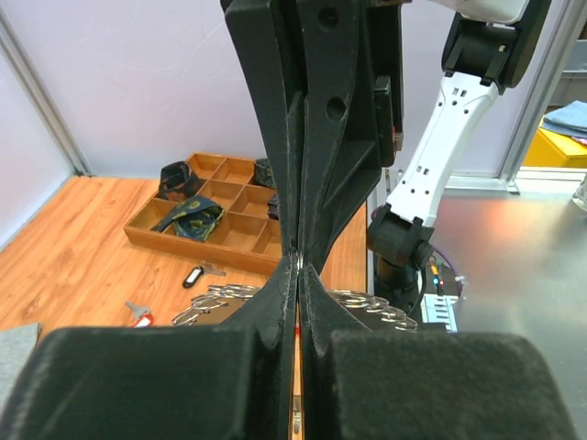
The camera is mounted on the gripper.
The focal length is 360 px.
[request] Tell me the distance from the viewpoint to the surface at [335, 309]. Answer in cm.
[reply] 9.2 centimeters.
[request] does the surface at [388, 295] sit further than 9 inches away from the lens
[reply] Yes.
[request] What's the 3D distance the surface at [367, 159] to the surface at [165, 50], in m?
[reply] approx 0.660 meters
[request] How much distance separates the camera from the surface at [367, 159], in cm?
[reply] 18.7 centimeters or so.
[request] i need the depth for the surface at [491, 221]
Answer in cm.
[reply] It's about 68.4 centimeters away.
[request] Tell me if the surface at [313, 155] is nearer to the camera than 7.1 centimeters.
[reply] No.
